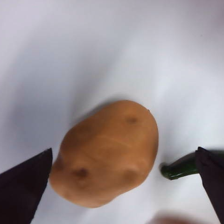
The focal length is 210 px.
**How far from the camera would you say point (160, 178) is?**
approx. 7.9 inches

**farther from camera: the potato at (105, 153) or point (223, 7)?**
point (223, 7)

**What's the depth to point (47, 102)?**
approx. 8.4 inches

**So how far is point (167, 208) from the potato at (105, 153)?**
approx. 4.0 inches

**So is point (222, 49) further from the camera than 10 inches, would you say?**
nope

**I'd like the distance from the camera to point (186, 175).**
approx. 7.3 inches

